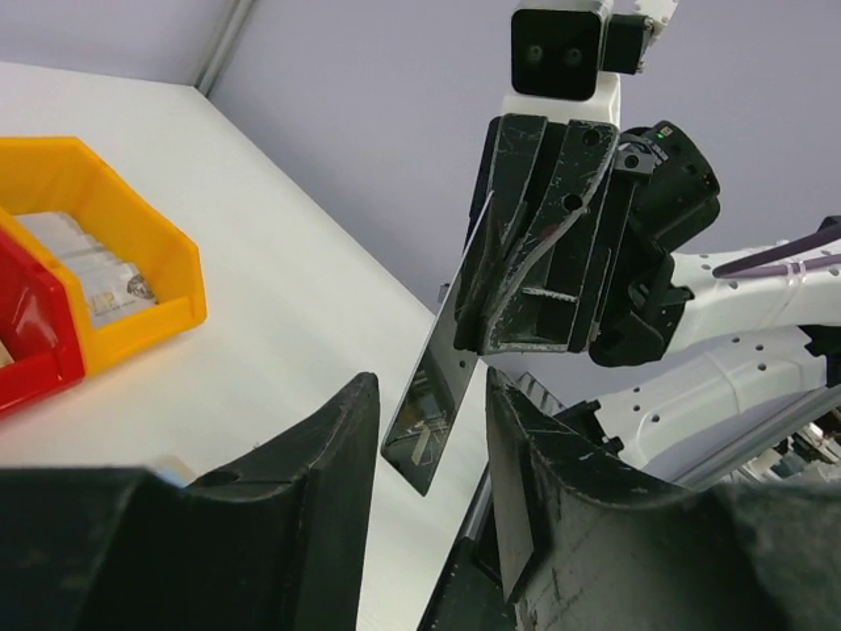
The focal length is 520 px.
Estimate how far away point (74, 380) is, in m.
0.330
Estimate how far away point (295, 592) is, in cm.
6.6
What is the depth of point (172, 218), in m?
0.557
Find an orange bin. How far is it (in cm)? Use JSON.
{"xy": [47, 174], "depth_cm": 41.2}
